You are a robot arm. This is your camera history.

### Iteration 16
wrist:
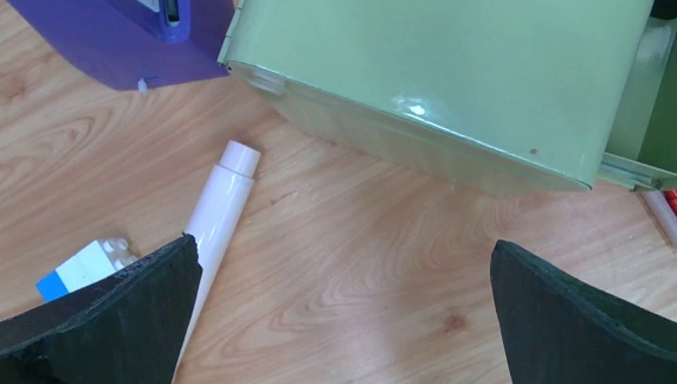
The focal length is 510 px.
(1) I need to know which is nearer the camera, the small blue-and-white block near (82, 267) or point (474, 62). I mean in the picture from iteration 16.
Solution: Point (474, 62).
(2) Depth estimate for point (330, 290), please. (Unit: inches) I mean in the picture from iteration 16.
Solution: ~14.8 inches.

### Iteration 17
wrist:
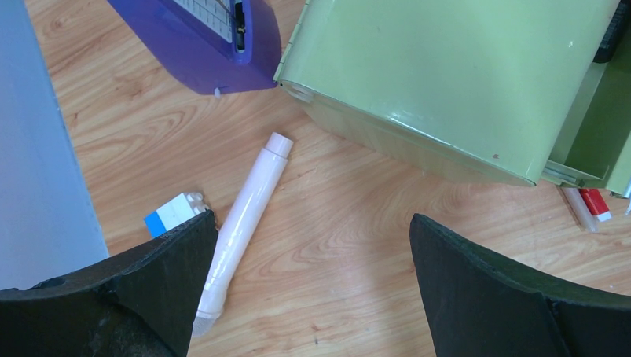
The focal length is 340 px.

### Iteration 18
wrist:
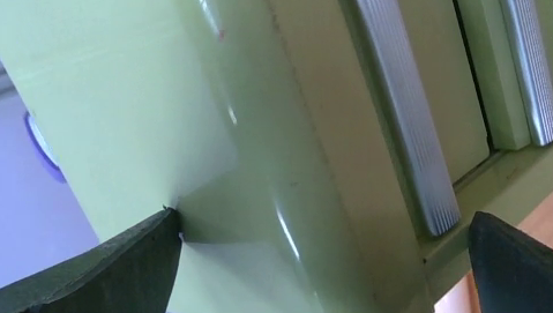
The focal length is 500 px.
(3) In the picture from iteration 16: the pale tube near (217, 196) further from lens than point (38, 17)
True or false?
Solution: True.
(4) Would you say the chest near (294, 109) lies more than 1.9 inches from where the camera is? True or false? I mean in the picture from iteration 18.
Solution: True.
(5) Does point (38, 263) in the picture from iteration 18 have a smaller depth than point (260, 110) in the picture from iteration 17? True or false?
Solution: False.
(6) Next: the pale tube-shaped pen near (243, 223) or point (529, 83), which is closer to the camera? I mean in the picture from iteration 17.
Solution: Point (529, 83).
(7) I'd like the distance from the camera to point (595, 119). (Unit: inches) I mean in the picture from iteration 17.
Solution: ~9.3 inches.
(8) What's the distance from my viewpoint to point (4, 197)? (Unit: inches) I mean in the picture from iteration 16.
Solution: ~16.2 inches.
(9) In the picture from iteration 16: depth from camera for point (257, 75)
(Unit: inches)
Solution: ~7.7 inches.
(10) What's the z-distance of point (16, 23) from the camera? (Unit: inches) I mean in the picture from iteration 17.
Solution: ~17.6 inches.
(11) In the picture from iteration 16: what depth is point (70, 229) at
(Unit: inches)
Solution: ~15.9 inches.
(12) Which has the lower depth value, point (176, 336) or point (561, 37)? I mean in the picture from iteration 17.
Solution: Point (176, 336).
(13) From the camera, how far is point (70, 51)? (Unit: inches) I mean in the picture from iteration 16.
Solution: ~13.0 inches.
